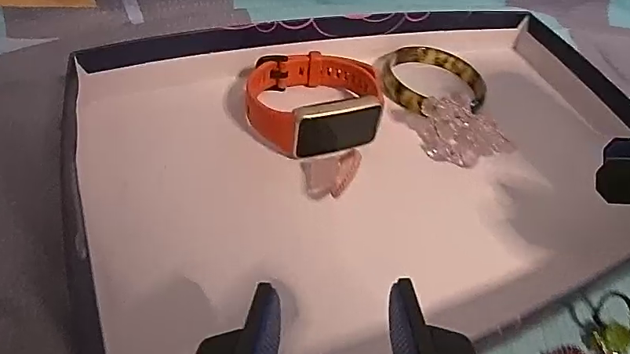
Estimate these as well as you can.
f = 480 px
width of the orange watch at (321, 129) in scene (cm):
6.1
